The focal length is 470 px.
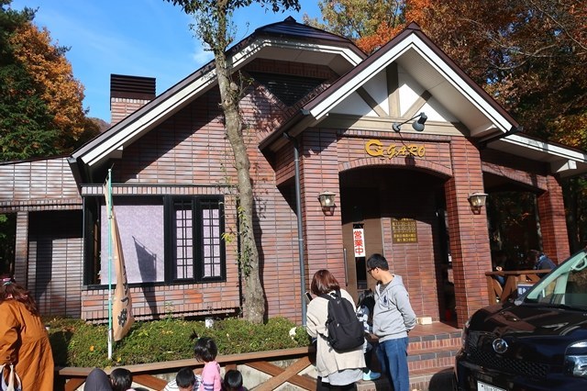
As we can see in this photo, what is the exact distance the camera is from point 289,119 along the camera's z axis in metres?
8.27

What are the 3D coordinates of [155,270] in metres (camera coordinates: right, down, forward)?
(-2.55, 1.38, 8.73)

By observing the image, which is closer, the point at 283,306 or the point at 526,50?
the point at 283,306

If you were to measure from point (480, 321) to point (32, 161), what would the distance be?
9.29 metres

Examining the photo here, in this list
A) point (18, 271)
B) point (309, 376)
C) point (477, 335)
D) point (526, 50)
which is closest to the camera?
point (477, 335)

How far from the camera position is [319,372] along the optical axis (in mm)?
5020

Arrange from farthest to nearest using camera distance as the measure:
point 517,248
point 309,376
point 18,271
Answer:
point 517,248 → point 18,271 → point 309,376

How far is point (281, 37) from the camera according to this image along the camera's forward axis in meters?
9.95

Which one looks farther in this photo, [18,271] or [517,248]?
[517,248]

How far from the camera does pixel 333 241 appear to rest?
834cm

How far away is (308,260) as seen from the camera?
812cm

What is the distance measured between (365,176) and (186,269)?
179 inches

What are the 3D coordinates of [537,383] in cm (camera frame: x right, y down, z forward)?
(184, 142, 357)

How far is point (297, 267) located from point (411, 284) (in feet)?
9.29

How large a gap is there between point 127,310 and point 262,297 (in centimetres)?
229

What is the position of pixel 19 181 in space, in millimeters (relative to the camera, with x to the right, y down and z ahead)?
(-5692, -296, 9836)

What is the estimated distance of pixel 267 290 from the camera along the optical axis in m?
9.45

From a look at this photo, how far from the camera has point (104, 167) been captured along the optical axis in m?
9.08

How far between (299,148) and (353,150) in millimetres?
1080

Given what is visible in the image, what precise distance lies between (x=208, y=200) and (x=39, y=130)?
16.4 meters

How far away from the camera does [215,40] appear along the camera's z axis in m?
8.35

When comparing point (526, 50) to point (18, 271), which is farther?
point (526, 50)

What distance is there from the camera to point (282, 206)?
9.88 m
